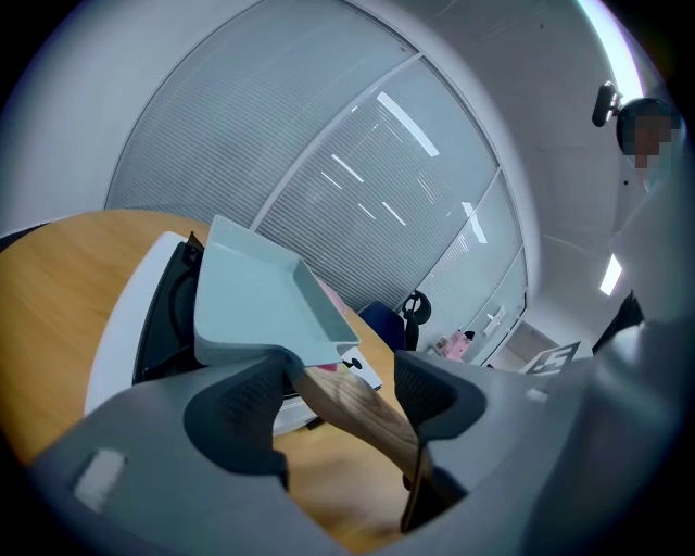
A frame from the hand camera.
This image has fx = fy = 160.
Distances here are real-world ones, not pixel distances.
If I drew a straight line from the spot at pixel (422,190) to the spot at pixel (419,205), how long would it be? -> 9.7 centimeters.
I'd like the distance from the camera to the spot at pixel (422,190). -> 88.0 centimeters.
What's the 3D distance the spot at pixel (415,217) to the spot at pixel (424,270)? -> 38.6 centimeters.
